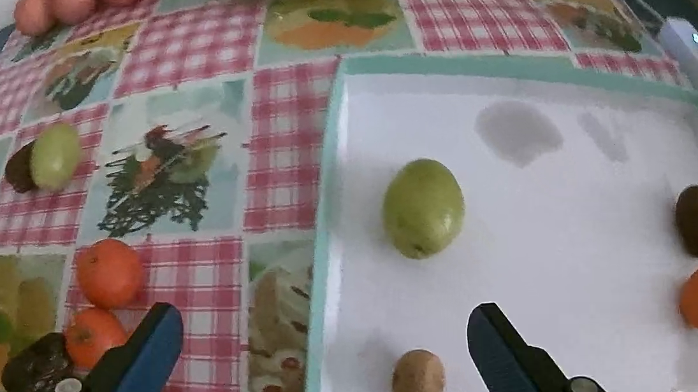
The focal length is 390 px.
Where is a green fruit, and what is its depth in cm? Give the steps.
Position in the image: (421, 213)
Edge pixels: (402, 168), (442, 249)
Apparent size = √((442 - 402)² + (249 - 168)²) = 90 px
Real size ≈ 4.3 cm
Depth = focal length · real size / apparent size = 390 · 4.3 / 90 = 18.6 cm
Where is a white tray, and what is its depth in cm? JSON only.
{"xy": [570, 242], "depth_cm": 18.7}
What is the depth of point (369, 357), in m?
0.176
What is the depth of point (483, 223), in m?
0.200
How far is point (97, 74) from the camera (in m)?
0.308
